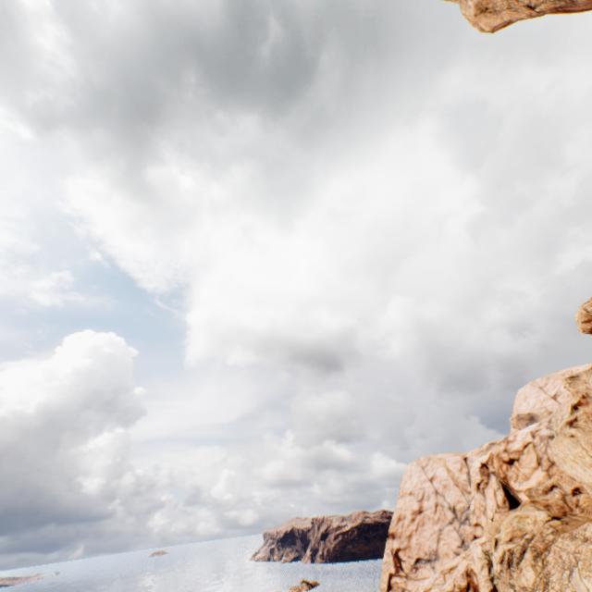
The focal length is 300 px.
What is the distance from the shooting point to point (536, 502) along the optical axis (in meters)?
41.9

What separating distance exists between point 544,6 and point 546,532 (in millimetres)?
51953

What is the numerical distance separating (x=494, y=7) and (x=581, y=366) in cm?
8082

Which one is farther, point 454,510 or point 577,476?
point 454,510

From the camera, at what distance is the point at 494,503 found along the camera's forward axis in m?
55.8

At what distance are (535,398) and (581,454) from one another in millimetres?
48071

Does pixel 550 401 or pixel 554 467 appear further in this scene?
pixel 550 401

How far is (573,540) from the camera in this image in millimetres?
33312

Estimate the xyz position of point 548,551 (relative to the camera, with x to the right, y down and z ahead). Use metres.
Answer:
(29.22, 29.65, 34.31)

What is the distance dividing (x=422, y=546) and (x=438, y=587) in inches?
1003

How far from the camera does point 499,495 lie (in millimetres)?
56062

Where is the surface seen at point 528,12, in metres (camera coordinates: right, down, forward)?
(10.63, -12.96, 13.53)

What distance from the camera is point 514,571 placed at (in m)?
35.8

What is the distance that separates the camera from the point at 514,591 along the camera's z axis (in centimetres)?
3478

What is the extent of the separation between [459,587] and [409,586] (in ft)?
81.7

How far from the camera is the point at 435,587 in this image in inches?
2073

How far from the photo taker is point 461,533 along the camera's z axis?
69.6 meters

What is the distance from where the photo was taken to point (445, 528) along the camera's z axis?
72.6m

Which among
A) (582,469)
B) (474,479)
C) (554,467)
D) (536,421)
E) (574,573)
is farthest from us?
(536,421)

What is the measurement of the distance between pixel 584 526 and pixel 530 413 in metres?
44.9

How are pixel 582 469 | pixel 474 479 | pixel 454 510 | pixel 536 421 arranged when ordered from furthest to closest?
pixel 454 510, pixel 536 421, pixel 474 479, pixel 582 469

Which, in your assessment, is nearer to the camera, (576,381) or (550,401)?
(576,381)

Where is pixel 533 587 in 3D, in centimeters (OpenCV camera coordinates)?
(2630, 3235, 3281)
